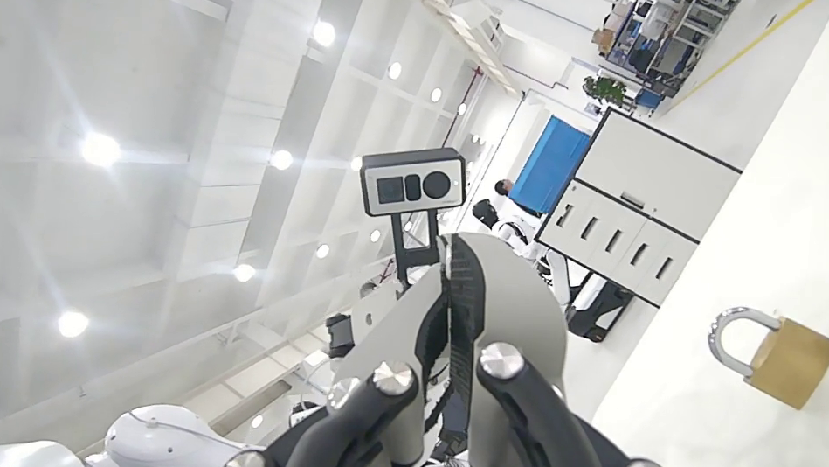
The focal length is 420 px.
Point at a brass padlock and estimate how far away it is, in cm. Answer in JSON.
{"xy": [791, 358], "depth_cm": 23.8}
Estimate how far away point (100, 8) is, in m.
3.009
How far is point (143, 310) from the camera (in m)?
4.729
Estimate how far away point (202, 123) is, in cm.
399.8
